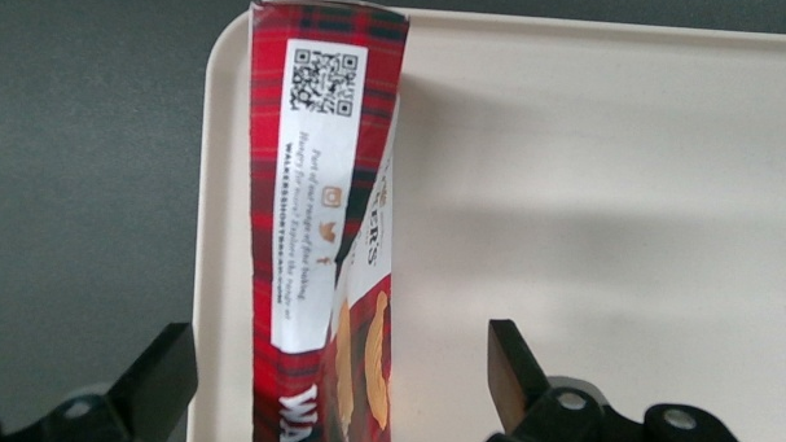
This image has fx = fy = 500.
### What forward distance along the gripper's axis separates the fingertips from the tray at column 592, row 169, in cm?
7.1

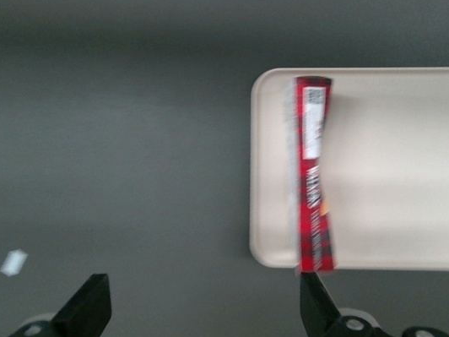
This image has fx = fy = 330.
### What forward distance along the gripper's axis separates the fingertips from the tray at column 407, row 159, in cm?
27.3

